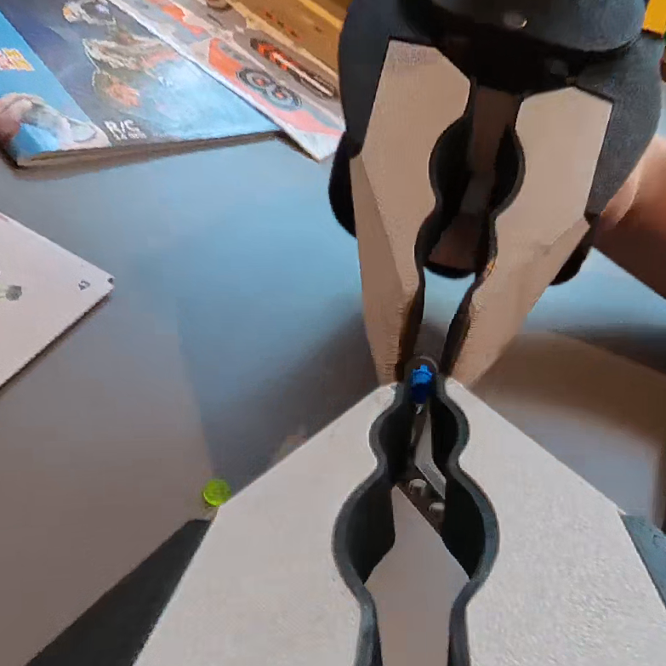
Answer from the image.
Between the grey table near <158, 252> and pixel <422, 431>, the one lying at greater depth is the grey table near <158, 252>.
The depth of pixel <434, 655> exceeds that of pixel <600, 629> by 0.13 meters.
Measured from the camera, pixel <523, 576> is 0.08 meters away.
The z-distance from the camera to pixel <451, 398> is 0.12 meters.
